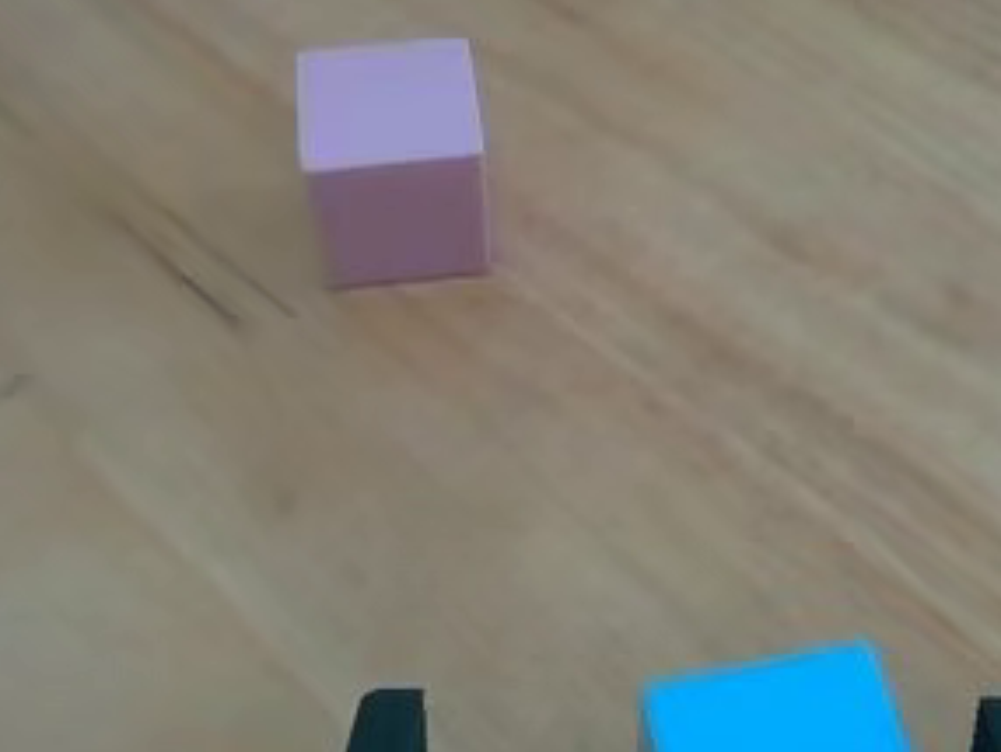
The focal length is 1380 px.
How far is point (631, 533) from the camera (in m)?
0.220
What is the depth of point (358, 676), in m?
0.205
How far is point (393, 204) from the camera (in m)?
0.234
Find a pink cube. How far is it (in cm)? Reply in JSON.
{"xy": [386, 110], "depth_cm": 23.3}
